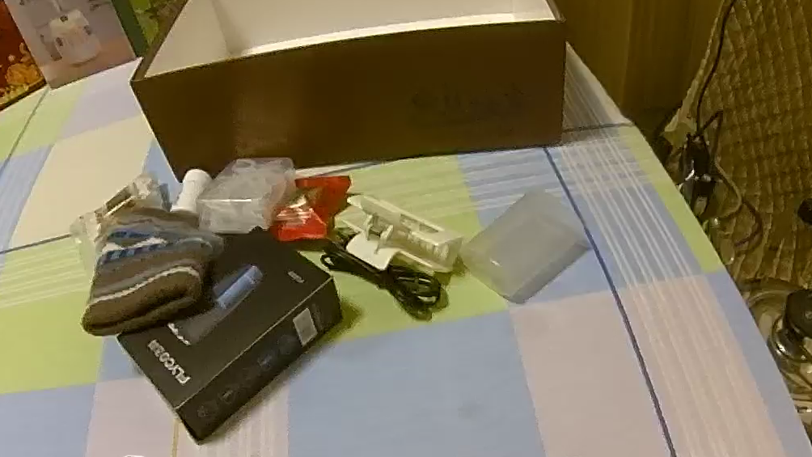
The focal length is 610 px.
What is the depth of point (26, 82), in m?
0.72
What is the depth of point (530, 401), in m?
0.35
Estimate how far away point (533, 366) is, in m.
0.36
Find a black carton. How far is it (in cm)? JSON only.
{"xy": [266, 304], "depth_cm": 37.0}
